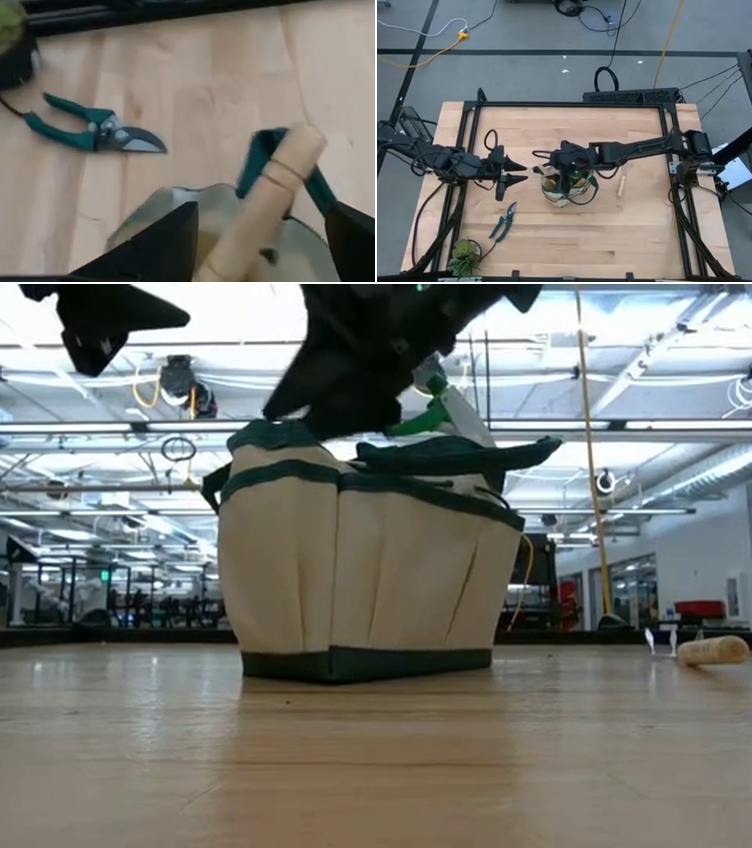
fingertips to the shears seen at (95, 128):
26.9 centimeters
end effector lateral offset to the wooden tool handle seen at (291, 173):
right 1.4 centimeters
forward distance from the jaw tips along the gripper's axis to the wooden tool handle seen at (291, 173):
1.7 centimeters
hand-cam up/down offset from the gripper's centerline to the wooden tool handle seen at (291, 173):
up 0.8 centimeters
